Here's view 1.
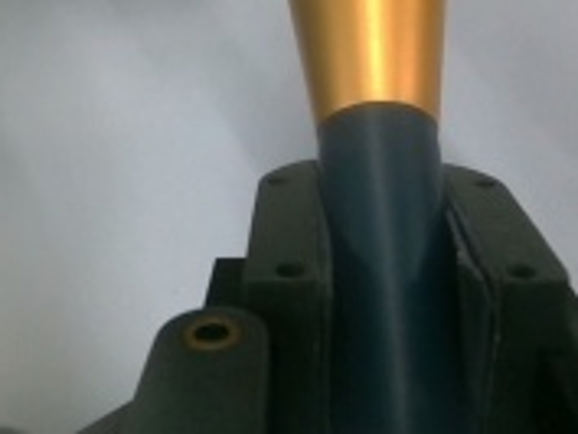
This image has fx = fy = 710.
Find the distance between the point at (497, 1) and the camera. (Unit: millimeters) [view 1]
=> 213 mm.
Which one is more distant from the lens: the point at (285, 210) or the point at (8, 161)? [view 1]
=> The point at (8, 161).
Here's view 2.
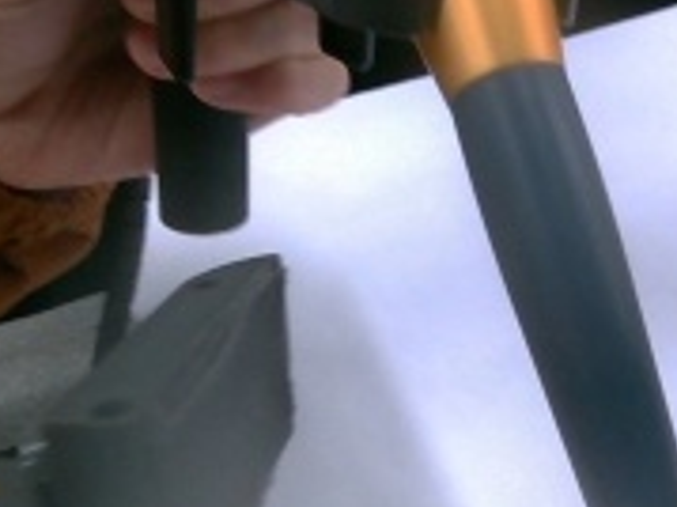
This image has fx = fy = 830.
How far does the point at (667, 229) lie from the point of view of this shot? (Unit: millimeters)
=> 307 mm.
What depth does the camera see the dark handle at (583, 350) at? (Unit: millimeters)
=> 98 mm.
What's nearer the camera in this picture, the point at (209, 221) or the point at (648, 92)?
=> The point at (209, 221).
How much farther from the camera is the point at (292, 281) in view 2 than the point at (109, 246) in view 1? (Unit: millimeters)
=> 159 mm.
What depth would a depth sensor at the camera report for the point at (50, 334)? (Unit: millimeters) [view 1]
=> 185 mm.
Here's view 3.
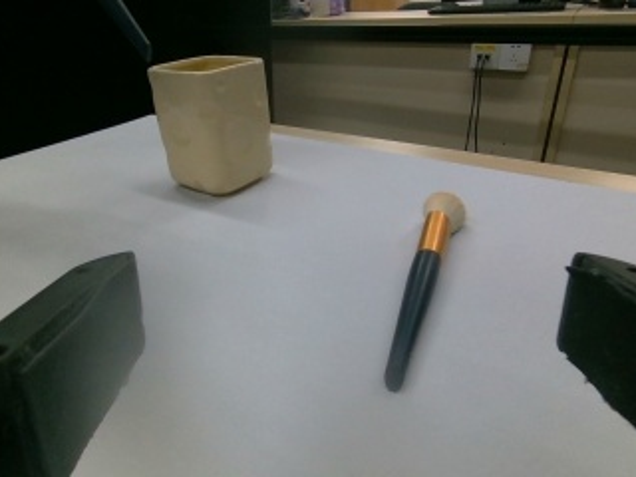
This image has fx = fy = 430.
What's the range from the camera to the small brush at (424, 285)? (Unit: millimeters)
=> 241 mm.
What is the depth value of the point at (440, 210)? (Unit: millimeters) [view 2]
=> 371 mm.
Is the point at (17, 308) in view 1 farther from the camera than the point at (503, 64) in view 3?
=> No.
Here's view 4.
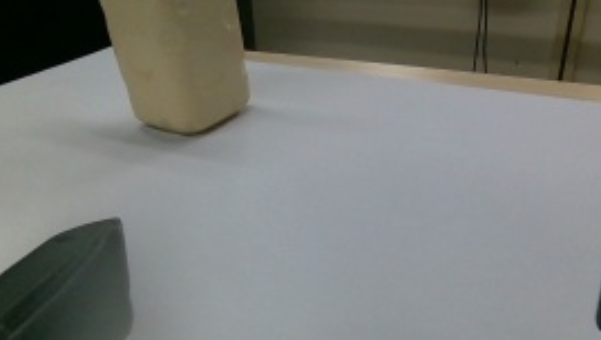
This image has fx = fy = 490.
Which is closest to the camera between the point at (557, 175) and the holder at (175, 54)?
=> The point at (557, 175).
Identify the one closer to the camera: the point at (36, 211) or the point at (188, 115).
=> The point at (36, 211).
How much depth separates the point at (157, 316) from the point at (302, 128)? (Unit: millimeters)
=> 167 mm.
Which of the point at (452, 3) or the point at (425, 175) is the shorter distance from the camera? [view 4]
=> The point at (425, 175).
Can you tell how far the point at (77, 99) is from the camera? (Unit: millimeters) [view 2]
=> 236 mm.
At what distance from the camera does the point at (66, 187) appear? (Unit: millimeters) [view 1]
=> 212 mm.
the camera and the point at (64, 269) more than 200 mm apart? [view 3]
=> Yes.
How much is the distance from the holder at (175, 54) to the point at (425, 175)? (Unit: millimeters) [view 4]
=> 196 mm.
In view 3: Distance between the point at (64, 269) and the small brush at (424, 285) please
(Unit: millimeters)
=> 240 mm.
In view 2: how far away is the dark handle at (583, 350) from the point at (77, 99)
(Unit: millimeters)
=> 177 mm.
